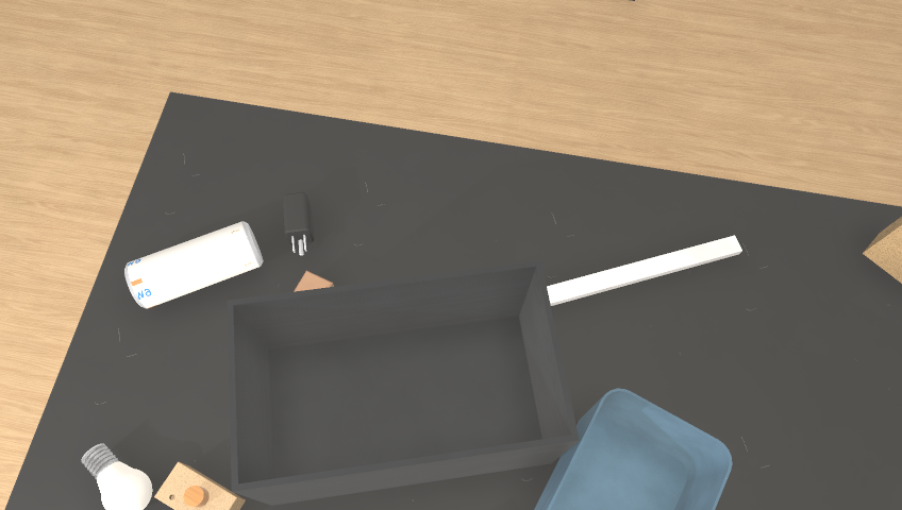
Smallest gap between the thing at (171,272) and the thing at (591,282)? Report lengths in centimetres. 29 centimeters
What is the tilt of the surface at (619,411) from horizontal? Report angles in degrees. 90 degrees
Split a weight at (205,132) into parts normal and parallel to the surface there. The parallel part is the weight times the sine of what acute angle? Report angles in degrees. 0 degrees
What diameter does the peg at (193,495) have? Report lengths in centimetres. 2 centimeters
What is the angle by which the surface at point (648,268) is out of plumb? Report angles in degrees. 90 degrees
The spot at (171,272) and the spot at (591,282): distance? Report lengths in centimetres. 45 centimeters
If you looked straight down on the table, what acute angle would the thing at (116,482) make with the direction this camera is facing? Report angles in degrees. 50 degrees
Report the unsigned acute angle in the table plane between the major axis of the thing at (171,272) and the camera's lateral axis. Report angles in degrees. 23 degrees
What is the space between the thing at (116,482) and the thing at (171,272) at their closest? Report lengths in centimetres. 14 centimeters
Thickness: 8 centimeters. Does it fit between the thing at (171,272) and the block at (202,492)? Yes
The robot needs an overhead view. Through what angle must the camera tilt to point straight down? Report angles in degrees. 23 degrees
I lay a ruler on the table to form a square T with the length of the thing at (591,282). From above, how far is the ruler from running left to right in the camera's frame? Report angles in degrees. 71 degrees
